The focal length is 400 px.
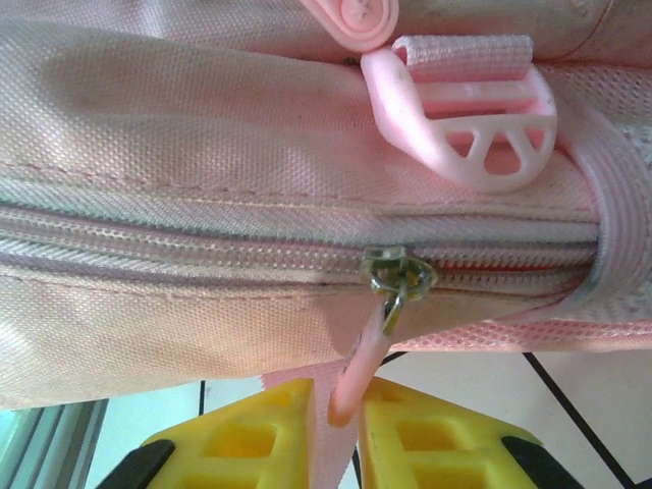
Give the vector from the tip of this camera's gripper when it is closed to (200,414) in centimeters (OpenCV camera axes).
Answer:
(-8.8, 7.9, 18.1)

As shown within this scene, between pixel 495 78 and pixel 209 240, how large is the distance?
2.45 inches

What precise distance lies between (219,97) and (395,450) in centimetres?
6.7

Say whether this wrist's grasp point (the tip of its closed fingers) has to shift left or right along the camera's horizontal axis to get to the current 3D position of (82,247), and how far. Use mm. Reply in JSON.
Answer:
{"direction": "left", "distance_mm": 41}

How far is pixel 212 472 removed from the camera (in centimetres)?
5.8

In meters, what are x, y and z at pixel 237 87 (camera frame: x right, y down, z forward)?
(-0.017, -0.030, 0.075)

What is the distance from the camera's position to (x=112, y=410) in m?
0.323

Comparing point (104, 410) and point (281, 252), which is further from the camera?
point (104, 410)

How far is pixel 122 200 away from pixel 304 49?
0.160ft

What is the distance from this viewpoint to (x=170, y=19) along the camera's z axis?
0.266 feet

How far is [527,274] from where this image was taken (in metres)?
0.072

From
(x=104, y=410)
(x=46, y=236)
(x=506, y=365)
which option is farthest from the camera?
(x=104, y=410)

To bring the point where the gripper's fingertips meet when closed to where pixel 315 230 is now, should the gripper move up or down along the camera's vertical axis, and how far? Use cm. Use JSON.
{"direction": "up", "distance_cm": 3.7}

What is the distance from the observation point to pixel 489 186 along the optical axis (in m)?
0.071

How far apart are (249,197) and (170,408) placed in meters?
0.277

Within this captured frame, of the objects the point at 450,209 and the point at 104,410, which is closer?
the point at 450,209

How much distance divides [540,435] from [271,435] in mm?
151

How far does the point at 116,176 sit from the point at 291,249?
0.098 feet

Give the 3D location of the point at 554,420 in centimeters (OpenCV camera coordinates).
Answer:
(9.8, 7.4, 17.1)

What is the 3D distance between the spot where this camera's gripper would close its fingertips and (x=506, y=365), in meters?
0.138

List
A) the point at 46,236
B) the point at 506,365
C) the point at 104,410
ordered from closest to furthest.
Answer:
the point at 46,236, the point at 506,365, the point at 104,410

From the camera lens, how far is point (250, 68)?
7.6 centimetres

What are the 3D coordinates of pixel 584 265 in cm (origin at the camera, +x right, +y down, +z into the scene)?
(4.7, 0.3, 7.2)

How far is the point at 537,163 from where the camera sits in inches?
2.83

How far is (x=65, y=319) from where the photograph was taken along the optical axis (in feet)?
0.216

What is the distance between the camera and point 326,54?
3.36 inches

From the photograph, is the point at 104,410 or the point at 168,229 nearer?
the point at 168,229
